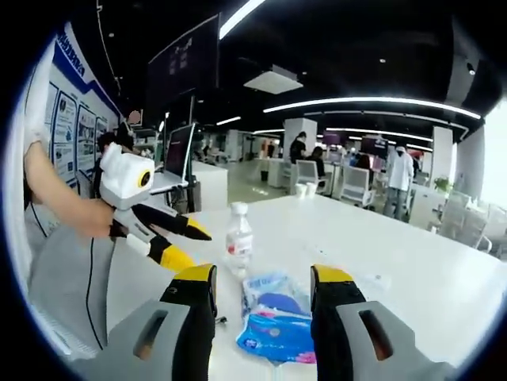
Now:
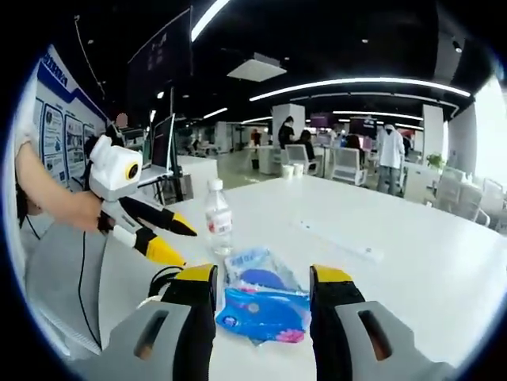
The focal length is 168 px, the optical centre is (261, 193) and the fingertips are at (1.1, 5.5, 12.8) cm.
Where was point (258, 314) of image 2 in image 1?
[279, 338]
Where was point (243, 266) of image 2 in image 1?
[261, 289]
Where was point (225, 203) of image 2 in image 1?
[248, 227]
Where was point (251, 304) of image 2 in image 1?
[273, 329]
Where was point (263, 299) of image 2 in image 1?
[284, 325]
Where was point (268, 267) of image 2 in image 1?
[286, 291]
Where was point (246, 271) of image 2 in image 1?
[264, 295]
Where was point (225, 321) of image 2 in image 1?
[246, 343]
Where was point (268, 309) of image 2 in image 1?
[289, 334]
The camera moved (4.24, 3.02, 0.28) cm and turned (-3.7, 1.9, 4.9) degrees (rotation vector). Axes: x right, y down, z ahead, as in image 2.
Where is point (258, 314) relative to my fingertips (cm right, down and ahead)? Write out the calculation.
In image 1: (279, 338)
Lens distortion: too large to triangulate
Depth by eye ≈ 19.4 cm
Right of the camera ≈ -0.4 cm
Down from the camera ≈ 17.3 cm
Offset = (right, down, depth) − fingertips = (-0.4, 17.3, 19.4) − (1.1, 5.5, 12.8) = (-1.5, 11.8, 6.6) cm
Is that point where the fingertips would close? no
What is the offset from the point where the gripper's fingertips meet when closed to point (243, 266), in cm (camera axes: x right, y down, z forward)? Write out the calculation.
In image 1: (261, 289)
Lens distortion: too large to triangulate
Depth by eye ≈ 32.5 cm
Right of the camera ≈ -3.7 cm
Down from the camera ≈ 15.2 cm
Offset = (right, down, depth) − fingertips = (-3.7, 15.2, 32.5) − (1.1, 5.5, 12.8) = (-4.8, 9.7, 19.7) cm
Is that point where the fingertips would close? no
